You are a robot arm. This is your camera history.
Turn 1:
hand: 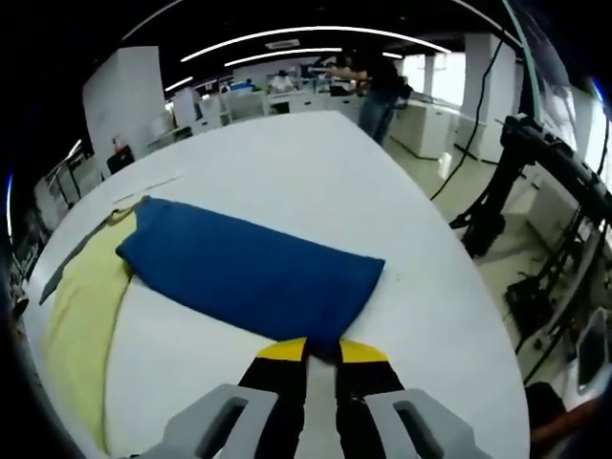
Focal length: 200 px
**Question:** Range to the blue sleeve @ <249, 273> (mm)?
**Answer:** ~159 millimetres

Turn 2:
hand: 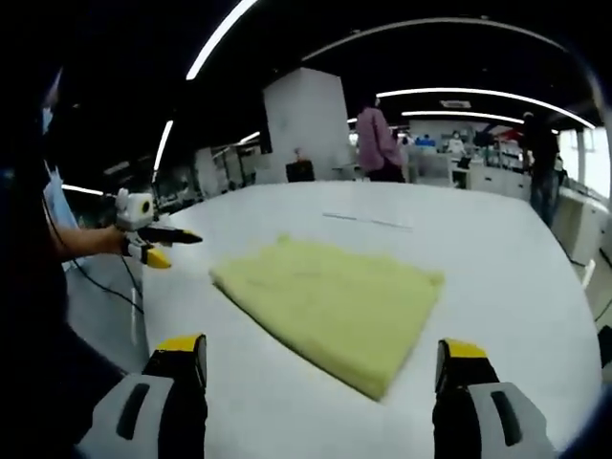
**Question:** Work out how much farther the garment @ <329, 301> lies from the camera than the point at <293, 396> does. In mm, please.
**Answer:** ~116 millimetres

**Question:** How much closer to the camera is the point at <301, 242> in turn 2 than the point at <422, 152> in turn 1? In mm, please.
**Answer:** 1771 millimetres

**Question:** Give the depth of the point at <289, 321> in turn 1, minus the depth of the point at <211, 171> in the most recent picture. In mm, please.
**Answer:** -4618 millimetres

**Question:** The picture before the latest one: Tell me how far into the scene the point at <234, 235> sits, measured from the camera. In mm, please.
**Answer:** ~193 millimetres

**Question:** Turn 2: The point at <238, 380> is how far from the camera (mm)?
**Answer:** ~168 millimetres

